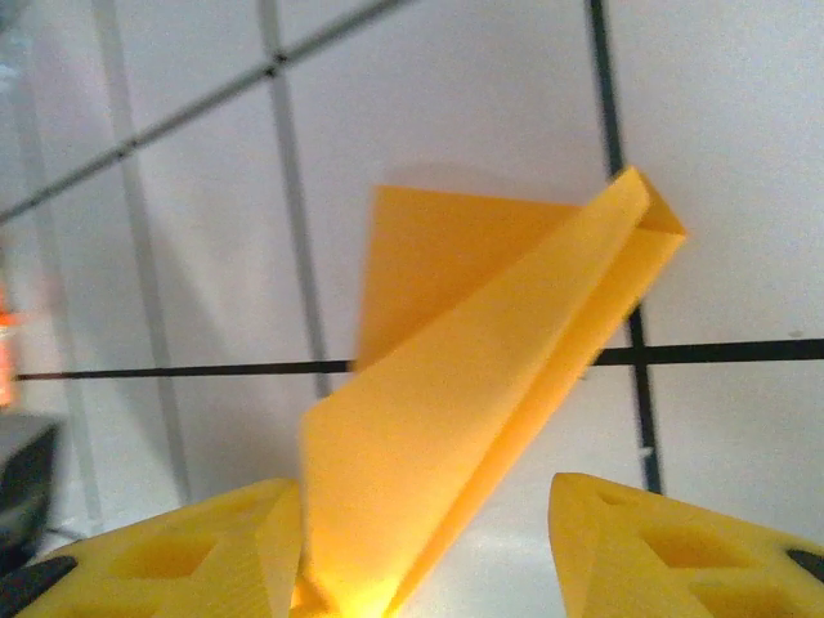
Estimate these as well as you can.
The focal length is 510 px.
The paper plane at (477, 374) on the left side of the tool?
no
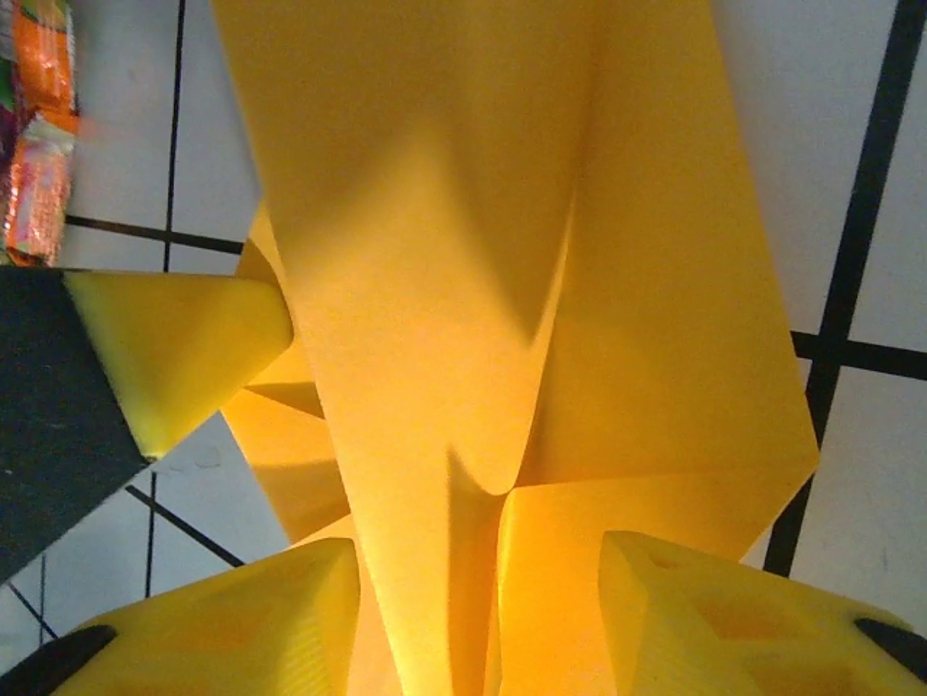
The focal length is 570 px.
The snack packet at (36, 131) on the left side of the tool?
yes
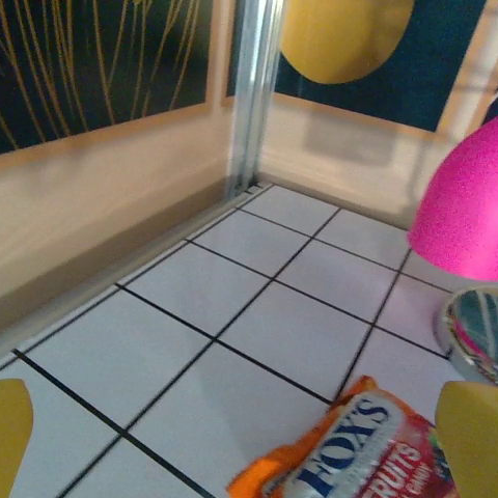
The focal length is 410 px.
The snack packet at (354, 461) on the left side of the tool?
no
